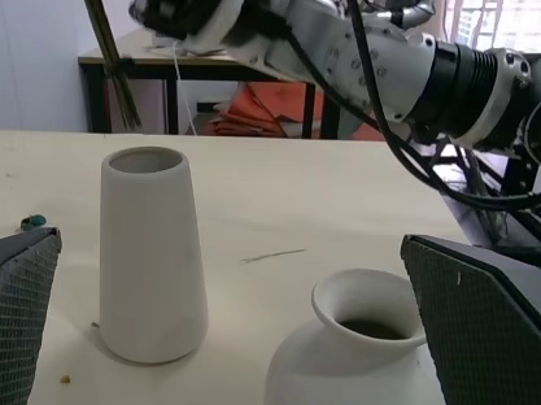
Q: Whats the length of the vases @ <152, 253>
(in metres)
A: 0.148 m
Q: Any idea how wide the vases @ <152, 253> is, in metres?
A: 0.065 m
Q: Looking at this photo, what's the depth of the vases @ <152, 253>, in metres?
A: 0.316 m
